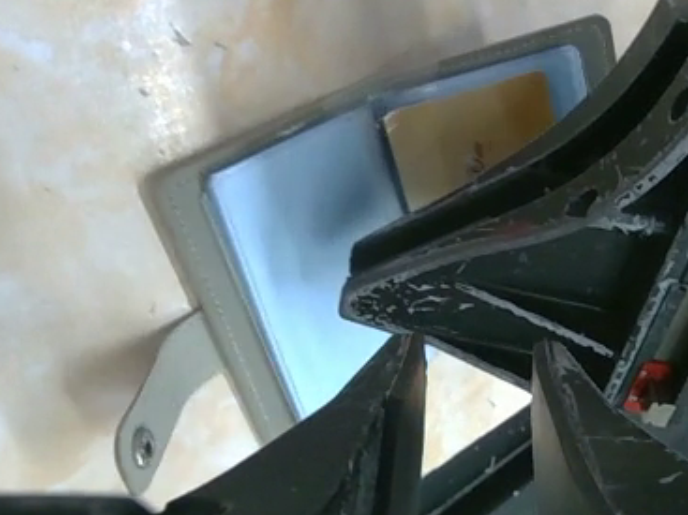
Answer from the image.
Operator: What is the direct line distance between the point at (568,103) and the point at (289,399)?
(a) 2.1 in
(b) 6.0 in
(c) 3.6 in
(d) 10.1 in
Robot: b
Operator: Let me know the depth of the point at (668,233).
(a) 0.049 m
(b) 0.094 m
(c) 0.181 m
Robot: c
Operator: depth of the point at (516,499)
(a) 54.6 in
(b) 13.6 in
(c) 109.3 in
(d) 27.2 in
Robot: b
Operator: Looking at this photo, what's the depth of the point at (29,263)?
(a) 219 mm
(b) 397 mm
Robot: a
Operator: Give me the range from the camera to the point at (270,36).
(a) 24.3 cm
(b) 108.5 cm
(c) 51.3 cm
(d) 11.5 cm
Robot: a
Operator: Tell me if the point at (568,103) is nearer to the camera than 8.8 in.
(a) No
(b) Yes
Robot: a
